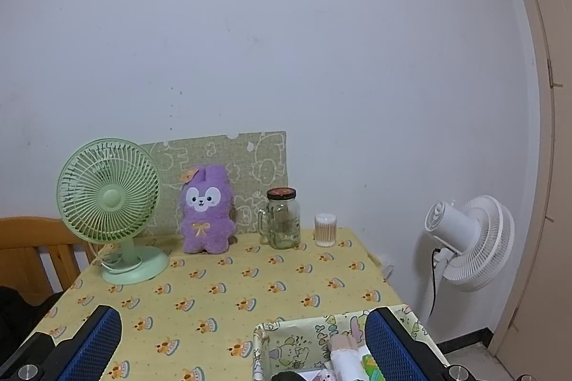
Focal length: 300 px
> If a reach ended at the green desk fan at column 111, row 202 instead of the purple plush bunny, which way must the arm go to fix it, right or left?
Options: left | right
right
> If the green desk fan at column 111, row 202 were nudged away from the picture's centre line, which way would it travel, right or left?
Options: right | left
left
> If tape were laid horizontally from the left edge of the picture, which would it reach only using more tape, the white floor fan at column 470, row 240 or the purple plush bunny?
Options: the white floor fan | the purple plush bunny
the white floor fan
